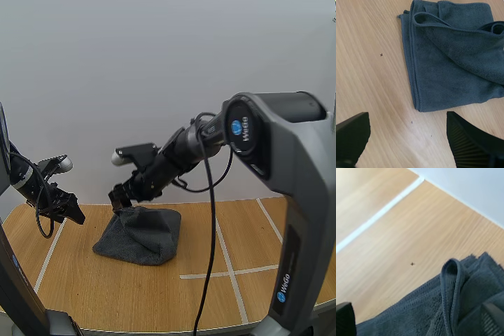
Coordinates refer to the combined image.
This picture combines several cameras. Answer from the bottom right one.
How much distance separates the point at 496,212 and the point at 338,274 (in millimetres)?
196

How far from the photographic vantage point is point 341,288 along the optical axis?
0.258 metres

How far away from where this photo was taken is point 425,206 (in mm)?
282

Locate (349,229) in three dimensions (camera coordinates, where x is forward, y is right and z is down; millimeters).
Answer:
(294, -88, -29)

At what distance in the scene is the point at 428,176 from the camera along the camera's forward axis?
32.5cm

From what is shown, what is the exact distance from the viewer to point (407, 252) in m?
0.260

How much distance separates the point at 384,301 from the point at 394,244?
6.7 cm

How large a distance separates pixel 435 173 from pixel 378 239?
0.119m

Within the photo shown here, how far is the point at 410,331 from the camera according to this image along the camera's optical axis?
0.215 m

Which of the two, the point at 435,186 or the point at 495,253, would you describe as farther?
the point at 435,186

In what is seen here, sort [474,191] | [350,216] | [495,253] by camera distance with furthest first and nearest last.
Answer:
[350,216] > [474,191] > [495,253]

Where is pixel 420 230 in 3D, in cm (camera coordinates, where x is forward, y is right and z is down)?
(26.8, 0.1, -2.5)

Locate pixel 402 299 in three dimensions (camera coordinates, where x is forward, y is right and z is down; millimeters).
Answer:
(232, -17, 48)

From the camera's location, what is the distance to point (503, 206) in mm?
245

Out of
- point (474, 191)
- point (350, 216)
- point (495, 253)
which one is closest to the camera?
point (495, 253)

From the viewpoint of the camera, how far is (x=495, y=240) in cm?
24.0

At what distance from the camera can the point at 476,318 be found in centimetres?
20.7

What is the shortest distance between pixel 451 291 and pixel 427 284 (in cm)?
2.8

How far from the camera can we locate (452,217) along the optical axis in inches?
10.49

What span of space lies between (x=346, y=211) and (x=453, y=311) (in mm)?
195

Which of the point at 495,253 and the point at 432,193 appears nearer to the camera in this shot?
the point at 495,253

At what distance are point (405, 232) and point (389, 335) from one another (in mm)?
116

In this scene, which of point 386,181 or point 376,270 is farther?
point 386,181
